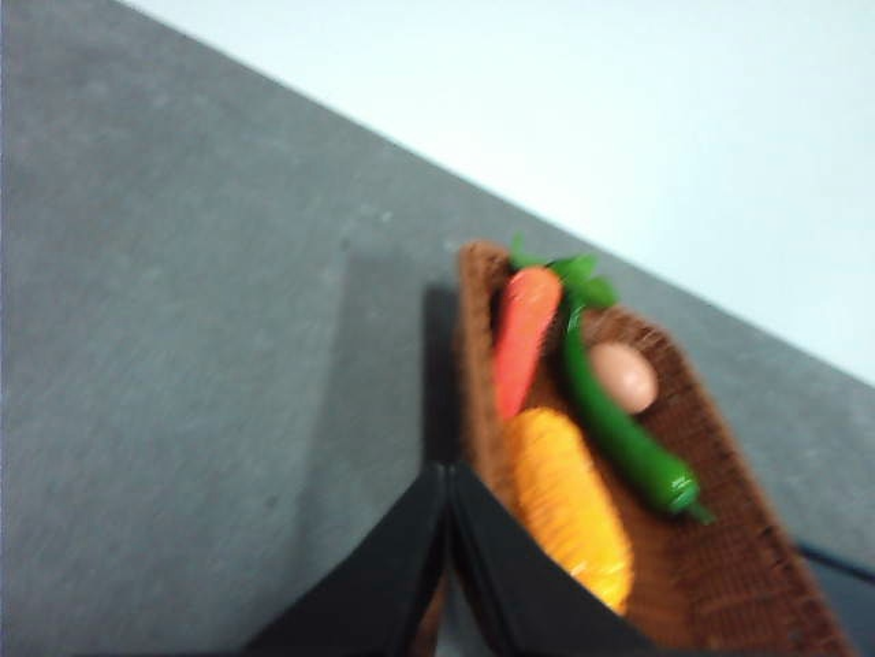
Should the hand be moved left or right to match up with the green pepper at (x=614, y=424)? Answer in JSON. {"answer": "right"}
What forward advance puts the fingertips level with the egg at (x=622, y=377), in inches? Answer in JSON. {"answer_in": 11.6}
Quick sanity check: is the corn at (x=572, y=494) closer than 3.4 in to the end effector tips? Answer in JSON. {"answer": false}
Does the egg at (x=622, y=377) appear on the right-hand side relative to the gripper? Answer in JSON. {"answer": true}
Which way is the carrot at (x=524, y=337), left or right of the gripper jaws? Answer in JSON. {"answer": "right"}
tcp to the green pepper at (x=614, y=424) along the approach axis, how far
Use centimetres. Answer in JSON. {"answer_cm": 25.1}
